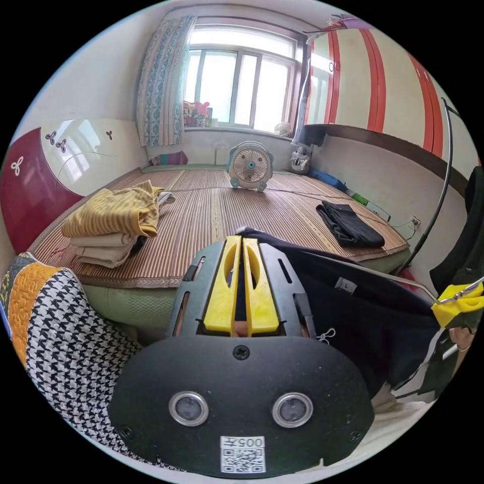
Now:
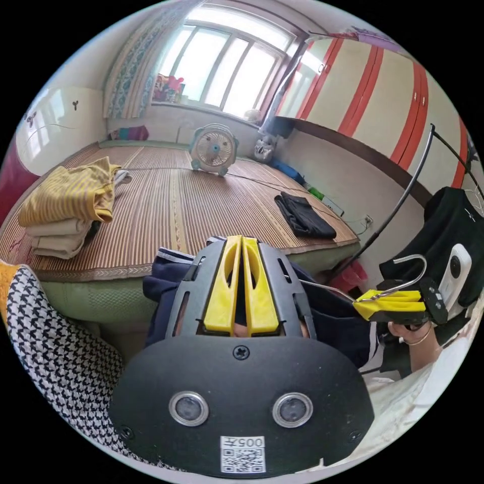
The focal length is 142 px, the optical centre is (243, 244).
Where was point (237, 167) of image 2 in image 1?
[275, 181]
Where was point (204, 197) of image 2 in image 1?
[245, 213]
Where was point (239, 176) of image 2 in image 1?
[278, 190]
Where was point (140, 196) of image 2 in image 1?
[184, 215]
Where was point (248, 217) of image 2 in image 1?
[290, 229]
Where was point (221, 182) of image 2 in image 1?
[260, 197]
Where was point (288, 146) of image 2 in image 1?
[324, 154]
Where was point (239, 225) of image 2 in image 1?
[280, 238]
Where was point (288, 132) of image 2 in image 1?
[320, 139]
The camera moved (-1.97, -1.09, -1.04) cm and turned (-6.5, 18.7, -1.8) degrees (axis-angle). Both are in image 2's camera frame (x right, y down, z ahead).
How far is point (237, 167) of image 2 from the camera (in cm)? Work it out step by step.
In image 1: (275, 181)
Lens distortion: too large to triangulate
Depth by eye ~ 140.6 cm
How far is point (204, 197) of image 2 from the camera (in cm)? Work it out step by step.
In image 1: (245, 213)
Lens distortion: small
With the camera's turn undone = (245, 213) rotated by (6.5, -18.7, 1.8) degrees = (198, 193)
Parallax in x = 198 - 204 = -6 px, too small to triangulate
Depth by eye ~ 73.2 cm
